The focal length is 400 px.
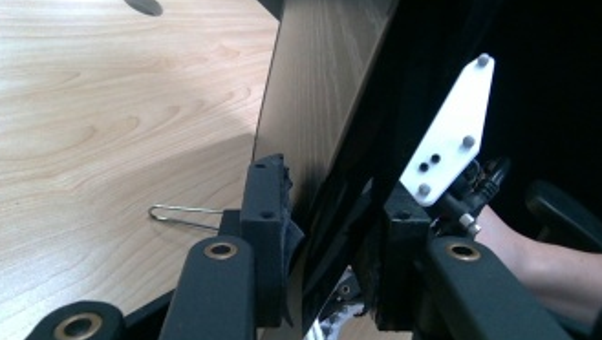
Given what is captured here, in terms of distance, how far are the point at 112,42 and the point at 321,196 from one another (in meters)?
0.388

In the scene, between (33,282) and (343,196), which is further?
(33,282)

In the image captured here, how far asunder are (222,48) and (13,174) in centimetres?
31.5

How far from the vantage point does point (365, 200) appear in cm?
8.2

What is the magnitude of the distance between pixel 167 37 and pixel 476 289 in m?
0.463

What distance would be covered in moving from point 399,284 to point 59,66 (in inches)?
14.07

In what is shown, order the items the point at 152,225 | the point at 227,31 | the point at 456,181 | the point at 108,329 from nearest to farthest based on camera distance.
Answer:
the point at 108,329, the point at 456,181, the point at 152,225, the point at 227,31

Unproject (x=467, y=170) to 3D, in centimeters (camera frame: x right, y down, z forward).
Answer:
(8.3, 0.1, 20.4)

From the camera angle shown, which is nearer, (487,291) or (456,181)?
(487,291)

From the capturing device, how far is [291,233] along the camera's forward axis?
96 millimetres

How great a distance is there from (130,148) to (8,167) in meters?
0.088

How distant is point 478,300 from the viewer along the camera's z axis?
6.2 centimetres

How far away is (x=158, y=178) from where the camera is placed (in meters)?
0.314

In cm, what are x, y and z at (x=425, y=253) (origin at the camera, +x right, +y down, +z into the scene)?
(2.4, 1.6, 7.7)

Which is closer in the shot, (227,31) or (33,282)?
(33,282)

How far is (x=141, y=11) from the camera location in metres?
0.459

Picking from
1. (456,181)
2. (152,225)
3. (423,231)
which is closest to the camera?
(423,231)

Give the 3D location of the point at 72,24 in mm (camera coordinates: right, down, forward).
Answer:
(-223, -142, 376)

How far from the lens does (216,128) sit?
0.396 meters

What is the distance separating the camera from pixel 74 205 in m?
0.258

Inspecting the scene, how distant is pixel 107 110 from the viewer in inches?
13.00

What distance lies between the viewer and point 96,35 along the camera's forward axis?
15.20 inches
